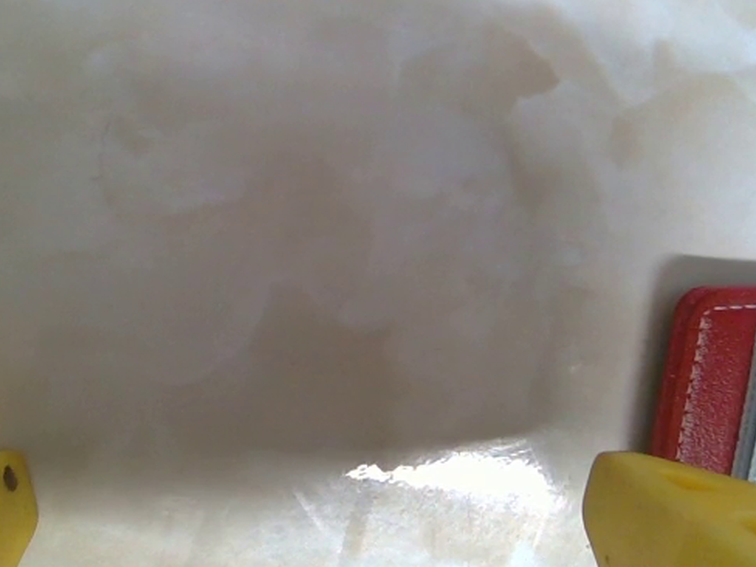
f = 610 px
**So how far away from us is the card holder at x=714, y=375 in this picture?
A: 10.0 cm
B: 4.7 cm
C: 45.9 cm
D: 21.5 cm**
A

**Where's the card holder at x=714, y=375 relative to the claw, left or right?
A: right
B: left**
A

